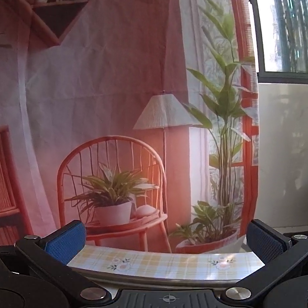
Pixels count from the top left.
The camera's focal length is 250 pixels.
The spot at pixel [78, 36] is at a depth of 737 millimeters.
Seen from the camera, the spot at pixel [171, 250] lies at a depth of 1032 millimeters.
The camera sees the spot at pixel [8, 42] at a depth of 653 millimeters.
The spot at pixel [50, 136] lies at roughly 769 millimeters from the camera.
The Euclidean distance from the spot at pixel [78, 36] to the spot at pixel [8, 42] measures 246 millimeters.
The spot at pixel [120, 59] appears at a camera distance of 803 millimeters.
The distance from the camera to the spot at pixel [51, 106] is 751 millimeters.
